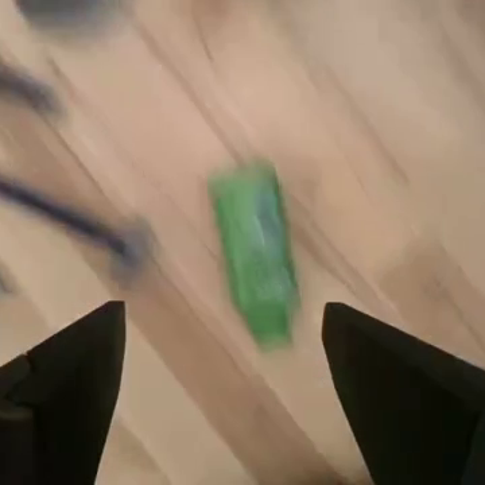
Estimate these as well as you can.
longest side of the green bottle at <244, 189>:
10.9 centimetres.
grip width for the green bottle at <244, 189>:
3.6 centimetres.
